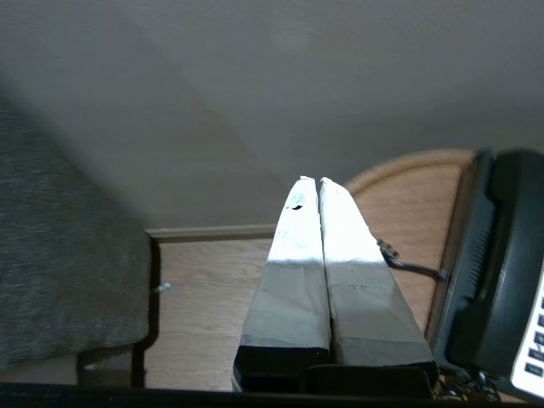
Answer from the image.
Judging by eye, the surface at (220,324) is 932 millimetres from the camera.
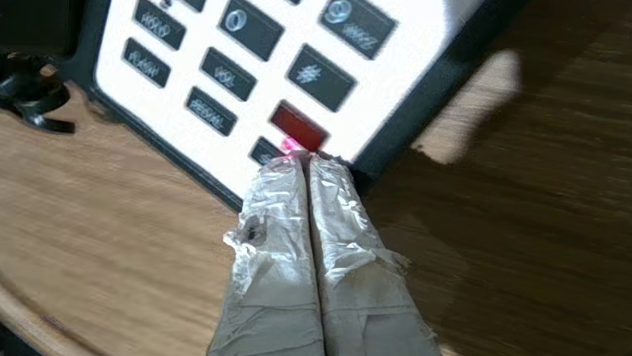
Judging by eye, the surface at (99,12) is 125 millimetres from the camera.
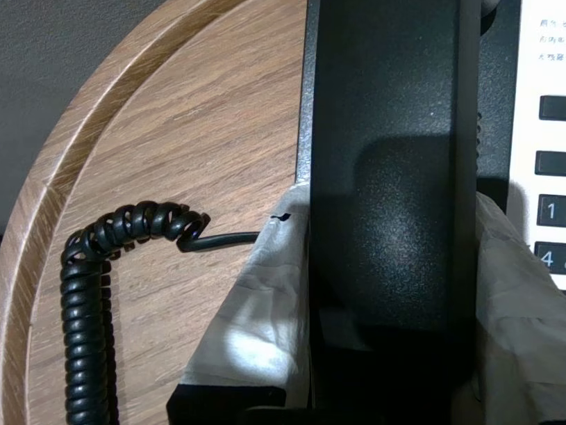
Judging by eye, the handset at (392,103) is 88 millimetres from the camera.
